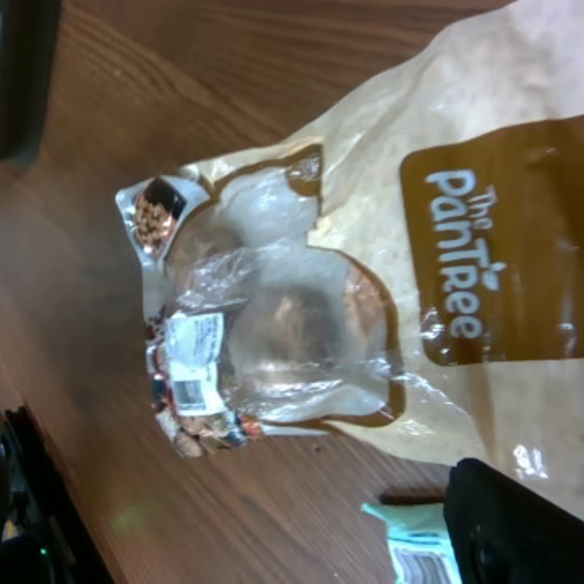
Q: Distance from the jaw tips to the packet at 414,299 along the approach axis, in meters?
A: 0.093 metres.
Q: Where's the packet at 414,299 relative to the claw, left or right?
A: Right.
